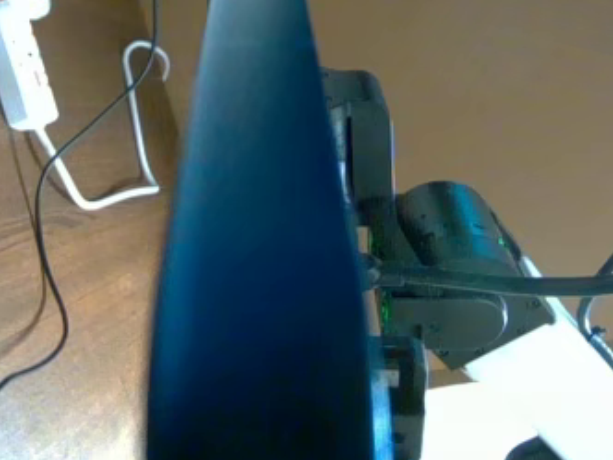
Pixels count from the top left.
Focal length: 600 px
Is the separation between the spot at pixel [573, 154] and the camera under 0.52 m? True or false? false
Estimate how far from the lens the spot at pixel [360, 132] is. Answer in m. Looks like 0.257 m.
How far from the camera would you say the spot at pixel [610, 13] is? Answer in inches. Close to 34.6 in.
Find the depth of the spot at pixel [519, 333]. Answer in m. I'd estimate 0.301 m.
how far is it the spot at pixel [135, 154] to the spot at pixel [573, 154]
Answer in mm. My estimate is 640 mm.
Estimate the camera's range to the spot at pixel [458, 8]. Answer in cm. The spot at pixel [458, 8] sits about 90.9 cm away.
